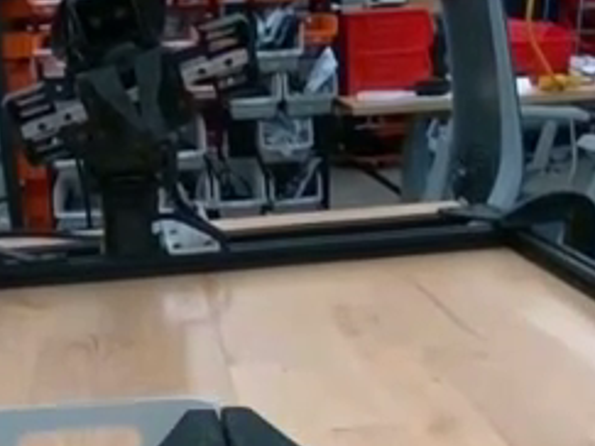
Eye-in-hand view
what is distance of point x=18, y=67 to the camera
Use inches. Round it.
94 in from the camera.
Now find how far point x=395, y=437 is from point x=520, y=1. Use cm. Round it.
About 391 cm apart.
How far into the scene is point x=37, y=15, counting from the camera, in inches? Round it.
Close to 92 in.
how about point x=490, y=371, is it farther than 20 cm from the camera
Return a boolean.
True
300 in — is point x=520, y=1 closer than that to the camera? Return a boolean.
True
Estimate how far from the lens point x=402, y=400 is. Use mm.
About 496 mm.
